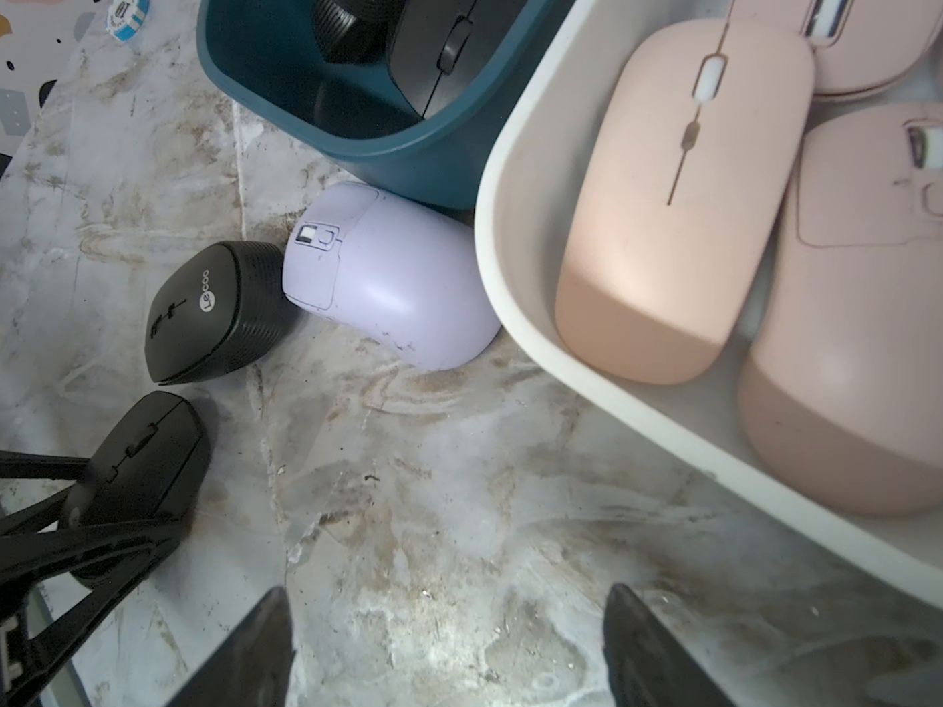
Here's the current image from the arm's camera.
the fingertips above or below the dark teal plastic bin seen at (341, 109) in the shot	Below
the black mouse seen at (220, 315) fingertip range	17.0 cm
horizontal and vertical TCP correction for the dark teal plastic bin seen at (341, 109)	Left 6.0 cm, up 9.1 cm
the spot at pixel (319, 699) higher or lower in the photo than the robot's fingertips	Lower
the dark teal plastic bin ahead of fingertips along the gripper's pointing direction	20.6 cm
